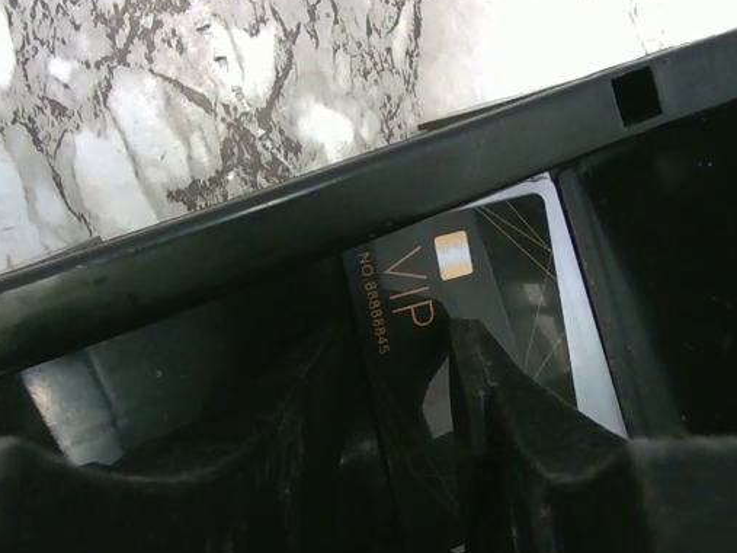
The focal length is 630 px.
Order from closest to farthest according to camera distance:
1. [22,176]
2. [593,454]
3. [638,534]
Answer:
[638,534] → [593,454] → [22,176]

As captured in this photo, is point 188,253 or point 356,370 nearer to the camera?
point 188,253

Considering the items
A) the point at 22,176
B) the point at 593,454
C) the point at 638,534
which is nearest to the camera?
the point at 638,534

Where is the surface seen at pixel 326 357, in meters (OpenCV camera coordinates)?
(-0.007, 0.015, 0.118)

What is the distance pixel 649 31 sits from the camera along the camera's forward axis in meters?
0.168

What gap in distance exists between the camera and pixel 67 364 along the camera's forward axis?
0.143 meters

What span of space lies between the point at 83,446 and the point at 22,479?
0.402 ft

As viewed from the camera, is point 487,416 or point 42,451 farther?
point 487,416

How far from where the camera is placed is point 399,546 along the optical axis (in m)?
0.159

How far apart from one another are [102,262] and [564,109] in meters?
0.062

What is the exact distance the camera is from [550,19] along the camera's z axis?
0.161 meters

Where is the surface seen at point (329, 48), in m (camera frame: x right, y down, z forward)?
(-0.009, -0.054, 0.149)

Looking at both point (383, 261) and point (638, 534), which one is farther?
point (383, 261)

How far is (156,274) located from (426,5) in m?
0.109

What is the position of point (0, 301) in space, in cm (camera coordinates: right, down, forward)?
(-4.0, 0.3, 7.4)

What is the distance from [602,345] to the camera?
0.172 meters

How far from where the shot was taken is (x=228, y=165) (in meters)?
0.148

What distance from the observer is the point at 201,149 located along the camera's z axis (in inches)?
5.75

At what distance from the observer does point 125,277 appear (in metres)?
0.076

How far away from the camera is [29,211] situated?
0.140 metres

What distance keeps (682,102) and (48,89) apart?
0.125 meters

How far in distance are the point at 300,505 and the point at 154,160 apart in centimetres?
9.1

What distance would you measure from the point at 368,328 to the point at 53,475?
118 millimetres
